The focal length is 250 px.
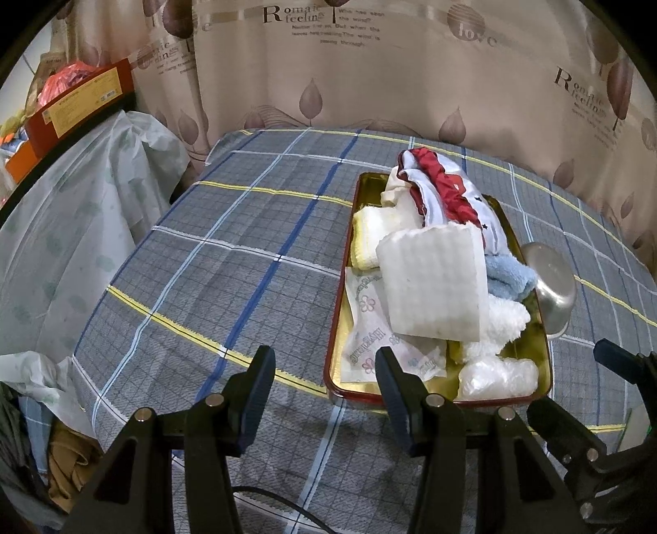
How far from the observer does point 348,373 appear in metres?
0.187

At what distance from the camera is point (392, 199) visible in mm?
239

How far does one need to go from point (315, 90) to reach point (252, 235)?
0.360 meters

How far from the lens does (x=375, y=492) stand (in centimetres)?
13.3

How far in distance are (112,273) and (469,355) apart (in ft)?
2.634

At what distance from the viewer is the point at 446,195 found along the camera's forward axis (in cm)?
18.3

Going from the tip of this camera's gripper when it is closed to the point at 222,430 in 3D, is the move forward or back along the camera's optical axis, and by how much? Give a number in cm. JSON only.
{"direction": "back", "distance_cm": 6.5}

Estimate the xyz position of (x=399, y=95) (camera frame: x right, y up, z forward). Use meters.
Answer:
(0.139, 0.345, 0.354)

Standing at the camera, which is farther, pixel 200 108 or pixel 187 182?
pixel 187 182

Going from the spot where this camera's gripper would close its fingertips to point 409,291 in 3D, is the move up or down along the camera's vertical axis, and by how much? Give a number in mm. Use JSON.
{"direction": "up", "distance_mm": 30}

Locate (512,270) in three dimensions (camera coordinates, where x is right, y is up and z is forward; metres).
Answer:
(0.143, 0.009, 0.152)

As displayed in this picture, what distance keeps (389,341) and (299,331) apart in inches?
3.00

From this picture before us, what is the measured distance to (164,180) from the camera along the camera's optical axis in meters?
0.665

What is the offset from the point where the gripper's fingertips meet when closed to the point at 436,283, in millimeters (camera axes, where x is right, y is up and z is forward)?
(70, 35, 15)

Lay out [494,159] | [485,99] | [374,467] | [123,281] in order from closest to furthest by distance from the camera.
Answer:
1. [374,467]
2. [123,281]
3. [485,99]
4. [494,159]

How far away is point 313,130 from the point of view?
0.450 meters

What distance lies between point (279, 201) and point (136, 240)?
1.926 feet

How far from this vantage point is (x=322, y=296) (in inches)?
9.12

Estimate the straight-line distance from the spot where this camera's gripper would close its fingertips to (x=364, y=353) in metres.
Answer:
0.065

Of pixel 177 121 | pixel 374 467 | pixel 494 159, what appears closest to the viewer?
pixel 374 467

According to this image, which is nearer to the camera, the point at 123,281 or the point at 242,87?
the point at 123,281

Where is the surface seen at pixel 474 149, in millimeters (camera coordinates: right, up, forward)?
(297, 263, 380)

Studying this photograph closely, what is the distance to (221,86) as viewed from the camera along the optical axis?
1.200ft

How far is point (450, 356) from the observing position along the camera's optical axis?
0.610ft

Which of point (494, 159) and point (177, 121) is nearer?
point (494, 159)

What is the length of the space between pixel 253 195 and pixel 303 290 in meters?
0.178

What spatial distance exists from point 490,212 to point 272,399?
235mm
